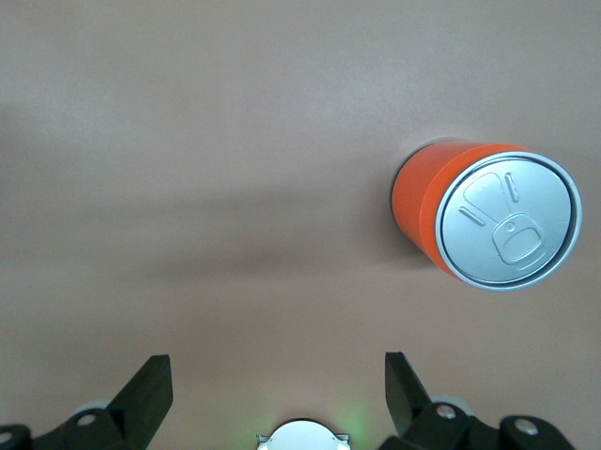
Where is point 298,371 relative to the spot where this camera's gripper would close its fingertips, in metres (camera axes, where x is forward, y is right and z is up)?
(0.528, 0.002, -0.218)

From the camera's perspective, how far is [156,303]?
0.666 metres

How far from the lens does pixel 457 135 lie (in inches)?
22.87

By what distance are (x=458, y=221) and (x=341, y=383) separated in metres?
0.432

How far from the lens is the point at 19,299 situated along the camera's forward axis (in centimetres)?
67.2

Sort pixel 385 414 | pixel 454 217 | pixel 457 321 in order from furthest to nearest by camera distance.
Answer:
pixel 385 414 → pixel 457 321 → pixel 454 217

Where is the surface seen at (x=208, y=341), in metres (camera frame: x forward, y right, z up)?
(0.683, -0.179, -0.217)

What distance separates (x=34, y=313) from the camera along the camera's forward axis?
0.679m

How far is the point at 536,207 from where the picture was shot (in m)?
0.404

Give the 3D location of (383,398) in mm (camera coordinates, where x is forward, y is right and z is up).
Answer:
(700, 156, -335)

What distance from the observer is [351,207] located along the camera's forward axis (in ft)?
2.015

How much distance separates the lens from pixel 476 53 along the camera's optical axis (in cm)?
55.1

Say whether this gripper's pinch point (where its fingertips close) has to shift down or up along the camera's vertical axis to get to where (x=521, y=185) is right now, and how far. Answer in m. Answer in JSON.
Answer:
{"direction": "up", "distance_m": 0.105}

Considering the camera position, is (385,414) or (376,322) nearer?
(376,322)

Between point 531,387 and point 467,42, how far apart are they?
63.0 cm

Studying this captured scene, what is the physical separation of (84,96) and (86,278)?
1.049 feet

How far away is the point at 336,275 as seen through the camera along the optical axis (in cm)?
64.4

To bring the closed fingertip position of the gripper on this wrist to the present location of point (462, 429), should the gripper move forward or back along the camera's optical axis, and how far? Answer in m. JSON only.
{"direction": "back", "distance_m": 0.066}

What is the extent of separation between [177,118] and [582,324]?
794 mm

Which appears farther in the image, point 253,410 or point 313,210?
point 253,410

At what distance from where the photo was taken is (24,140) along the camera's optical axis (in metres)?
0.602

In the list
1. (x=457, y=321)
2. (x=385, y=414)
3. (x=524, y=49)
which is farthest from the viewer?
(x=385, y=414)

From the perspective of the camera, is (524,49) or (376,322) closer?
(524,49)

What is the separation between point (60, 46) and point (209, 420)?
2.362 feet

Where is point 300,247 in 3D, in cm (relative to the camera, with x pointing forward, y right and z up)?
(63.4, -0.5, -3.7)

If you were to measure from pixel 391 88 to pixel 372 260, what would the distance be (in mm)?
284

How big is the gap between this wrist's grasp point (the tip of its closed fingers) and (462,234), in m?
0.319
